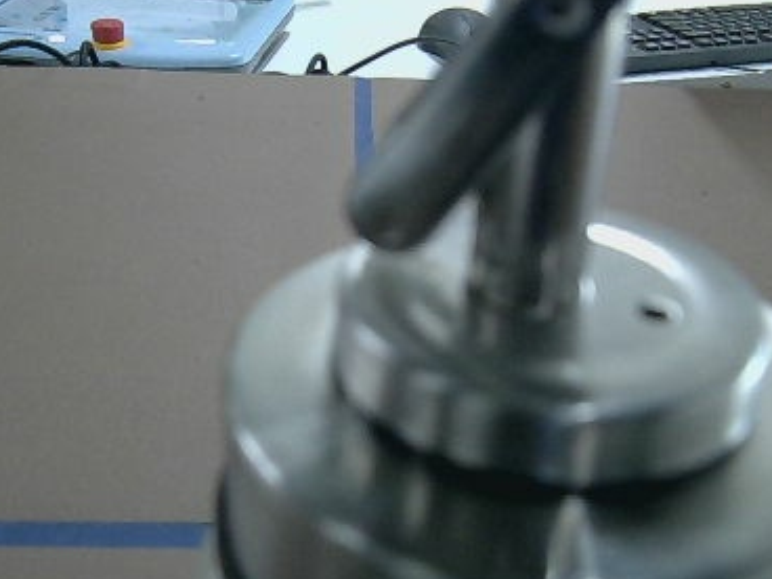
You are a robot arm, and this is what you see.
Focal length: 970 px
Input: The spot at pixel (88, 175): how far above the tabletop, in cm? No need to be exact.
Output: 0 centimetres
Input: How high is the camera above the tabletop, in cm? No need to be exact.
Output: 21 centimetres
